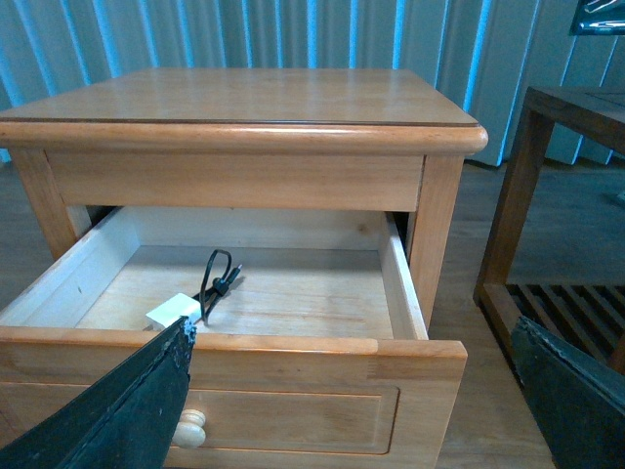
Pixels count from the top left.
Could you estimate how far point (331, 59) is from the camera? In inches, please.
Estimated at 55.2 in.
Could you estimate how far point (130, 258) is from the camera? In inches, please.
Estimated at 20.4 in.
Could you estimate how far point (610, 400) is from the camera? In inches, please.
Estimated at 2.8 in.
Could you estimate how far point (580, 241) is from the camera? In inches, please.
Estimated at 46.1 in.
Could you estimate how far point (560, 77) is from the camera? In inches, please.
Estimated at 57.1 in.
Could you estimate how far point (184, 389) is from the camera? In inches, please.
Estimated at 3.6 in.
